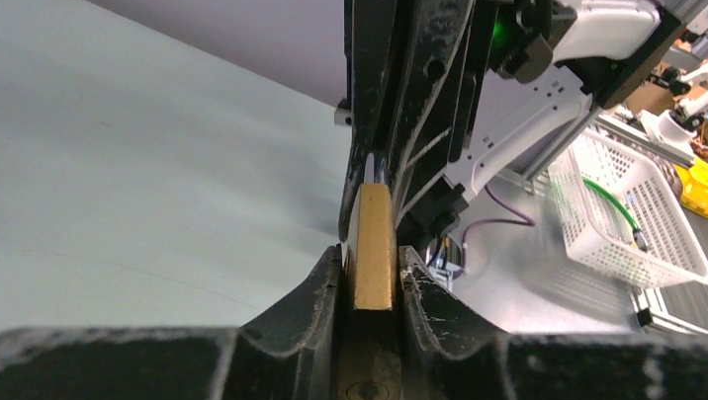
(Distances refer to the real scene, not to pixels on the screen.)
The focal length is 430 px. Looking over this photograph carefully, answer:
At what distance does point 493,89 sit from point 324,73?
12.39 inches

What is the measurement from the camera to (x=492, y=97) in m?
0.750

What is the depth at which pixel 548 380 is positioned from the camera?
3.1cm

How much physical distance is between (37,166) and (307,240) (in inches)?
13.08

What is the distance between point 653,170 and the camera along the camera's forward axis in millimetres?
892

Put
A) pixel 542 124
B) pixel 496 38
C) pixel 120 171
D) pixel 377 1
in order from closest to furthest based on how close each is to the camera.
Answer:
pixel 377 1 → pixel 496 38 → pixel 542 124 → pixel 120 171

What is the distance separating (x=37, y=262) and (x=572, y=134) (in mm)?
828

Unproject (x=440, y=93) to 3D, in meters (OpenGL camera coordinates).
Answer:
(0.042, 0.051, -0.201)

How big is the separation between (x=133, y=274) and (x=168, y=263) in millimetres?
37

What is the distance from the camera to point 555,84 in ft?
1.595

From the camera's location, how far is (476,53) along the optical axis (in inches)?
8.13

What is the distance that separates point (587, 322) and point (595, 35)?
0.497 m

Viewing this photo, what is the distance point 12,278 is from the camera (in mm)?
438

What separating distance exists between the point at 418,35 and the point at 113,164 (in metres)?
0.509

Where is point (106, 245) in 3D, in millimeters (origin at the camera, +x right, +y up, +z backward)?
(-276, -51, -491)

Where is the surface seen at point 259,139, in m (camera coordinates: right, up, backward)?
(-0.147, 0.095, -0.678)

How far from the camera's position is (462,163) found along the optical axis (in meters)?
0.520

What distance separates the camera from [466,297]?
0.620 meters

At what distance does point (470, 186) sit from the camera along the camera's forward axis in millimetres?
516

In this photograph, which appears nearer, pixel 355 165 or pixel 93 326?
pixel 355 165

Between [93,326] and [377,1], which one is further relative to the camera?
[93,326]

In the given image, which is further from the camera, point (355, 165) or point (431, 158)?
point (431, 158)

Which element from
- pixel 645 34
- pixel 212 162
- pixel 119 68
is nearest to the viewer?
pixel 645 34
